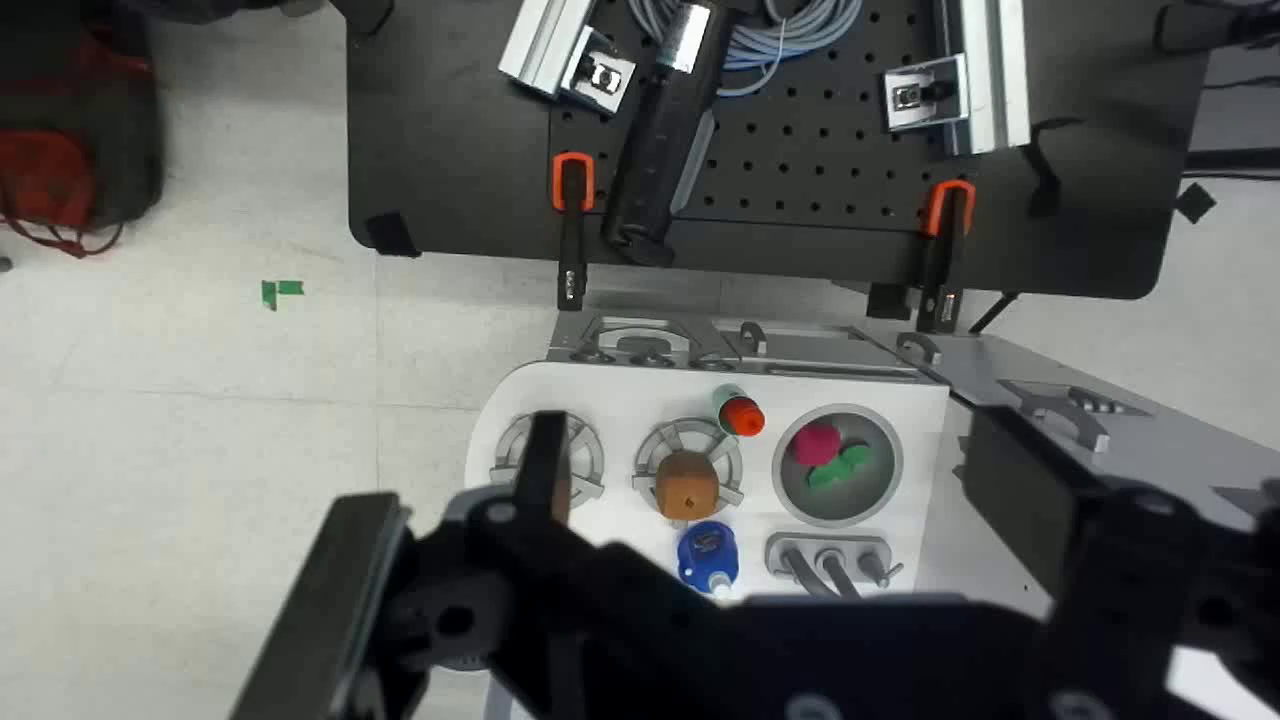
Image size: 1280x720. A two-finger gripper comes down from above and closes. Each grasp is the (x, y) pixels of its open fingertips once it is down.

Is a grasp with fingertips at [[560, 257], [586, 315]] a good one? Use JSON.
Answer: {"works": false, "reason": "finger_hits_object"}

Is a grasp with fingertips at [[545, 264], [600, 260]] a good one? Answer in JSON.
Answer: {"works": true}

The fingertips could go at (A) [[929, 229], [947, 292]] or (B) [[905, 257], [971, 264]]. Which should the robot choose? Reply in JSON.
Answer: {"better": "B", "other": "too_narrow"}

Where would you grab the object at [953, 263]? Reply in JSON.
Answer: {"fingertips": [[911, 253], [966, 257]]}

